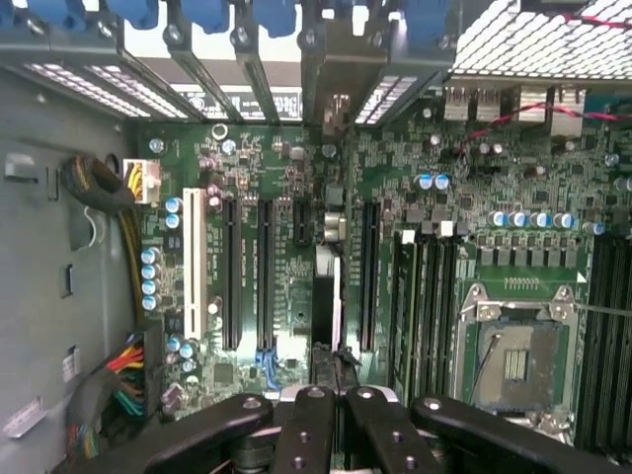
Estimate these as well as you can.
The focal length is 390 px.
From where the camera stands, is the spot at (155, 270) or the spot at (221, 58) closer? The closer one is the spot at (221, 58).
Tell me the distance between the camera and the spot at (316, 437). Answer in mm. 84 millimetres from the camera.
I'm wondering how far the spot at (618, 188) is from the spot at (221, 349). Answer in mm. I'd say 260 millimetres.
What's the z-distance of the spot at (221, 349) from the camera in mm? I'd estimate 236 millimetres.
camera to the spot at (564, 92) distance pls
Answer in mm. Looks like 197 millimetres.
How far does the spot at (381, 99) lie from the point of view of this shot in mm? Close to 166 millimetres.
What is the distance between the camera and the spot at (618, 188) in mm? Approximately 234 millimetres.
